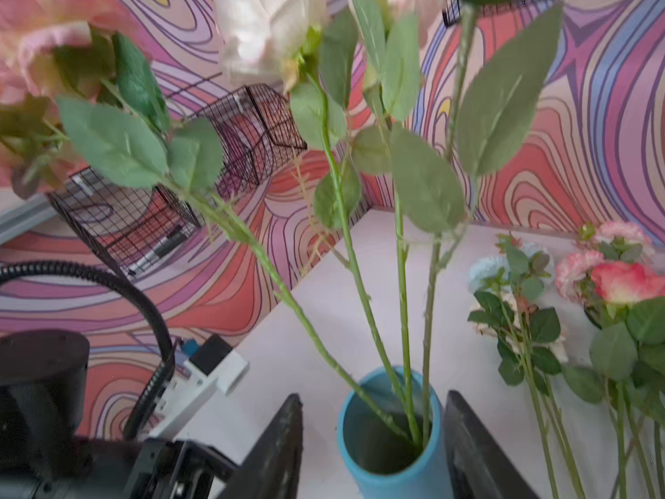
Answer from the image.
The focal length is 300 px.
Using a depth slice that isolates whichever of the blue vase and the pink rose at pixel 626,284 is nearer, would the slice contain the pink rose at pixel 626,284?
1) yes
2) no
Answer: 2) no
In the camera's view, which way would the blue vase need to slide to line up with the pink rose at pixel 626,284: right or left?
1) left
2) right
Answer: 2) right
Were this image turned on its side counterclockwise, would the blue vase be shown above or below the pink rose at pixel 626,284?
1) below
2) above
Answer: 1) below
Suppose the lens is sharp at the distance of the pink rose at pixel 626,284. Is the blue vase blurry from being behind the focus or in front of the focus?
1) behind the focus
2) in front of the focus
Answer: 2) in front of the focus
